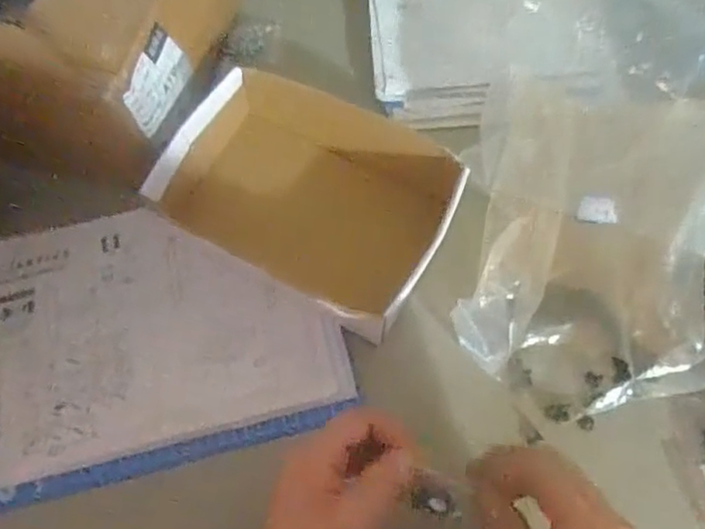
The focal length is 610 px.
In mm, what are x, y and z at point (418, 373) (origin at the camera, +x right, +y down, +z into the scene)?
(53, 87, 495)

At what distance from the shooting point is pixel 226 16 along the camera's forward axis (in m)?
0.583

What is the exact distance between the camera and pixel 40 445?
1.564 feet

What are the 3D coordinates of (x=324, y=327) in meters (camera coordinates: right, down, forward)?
(-0.024, 0.052, 0.508)

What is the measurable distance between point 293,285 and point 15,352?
0.236 metres

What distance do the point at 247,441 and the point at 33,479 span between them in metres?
0.166

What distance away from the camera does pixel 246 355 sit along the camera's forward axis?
0.501 metres

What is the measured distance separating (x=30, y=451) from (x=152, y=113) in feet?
0.940

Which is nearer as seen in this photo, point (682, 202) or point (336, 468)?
point (336, 468)

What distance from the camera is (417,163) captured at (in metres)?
0.524

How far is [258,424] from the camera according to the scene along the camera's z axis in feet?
1.597

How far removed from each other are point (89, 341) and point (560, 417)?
1.265 ft

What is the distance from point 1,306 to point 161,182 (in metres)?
0.181

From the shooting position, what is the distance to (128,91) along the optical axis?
46.7 cm

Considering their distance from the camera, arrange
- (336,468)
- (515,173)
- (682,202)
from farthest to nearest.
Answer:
1. (515,173)
2. (682,202)
3. (336,468)

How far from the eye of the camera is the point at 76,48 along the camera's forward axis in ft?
1.505

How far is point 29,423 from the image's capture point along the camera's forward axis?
48.3cm

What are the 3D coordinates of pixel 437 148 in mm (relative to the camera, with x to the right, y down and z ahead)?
(72, -99, 522)

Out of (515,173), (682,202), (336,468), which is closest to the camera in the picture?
(336,468)

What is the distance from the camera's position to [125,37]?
472 mm

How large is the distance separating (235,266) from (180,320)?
65 millimetres

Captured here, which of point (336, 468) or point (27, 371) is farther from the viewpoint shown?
point (27, 371)

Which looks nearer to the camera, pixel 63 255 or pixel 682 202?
pixel 682 202
